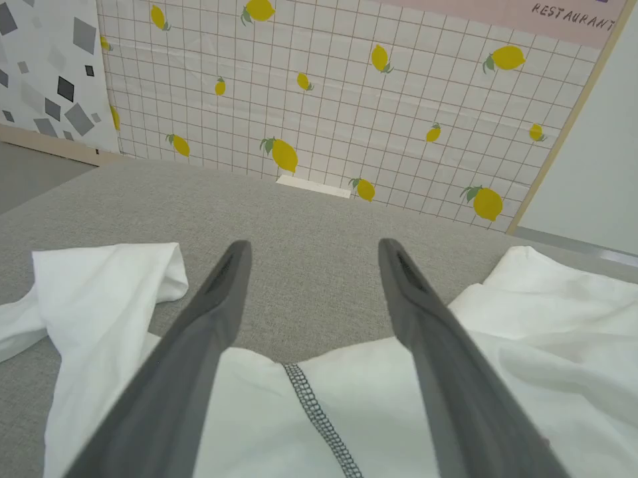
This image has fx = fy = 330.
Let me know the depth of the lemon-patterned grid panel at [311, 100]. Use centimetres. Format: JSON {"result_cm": 85.1}
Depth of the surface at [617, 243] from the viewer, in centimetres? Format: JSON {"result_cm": 107.4}
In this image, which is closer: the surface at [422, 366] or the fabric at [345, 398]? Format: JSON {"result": "surface at [422, 366]"}
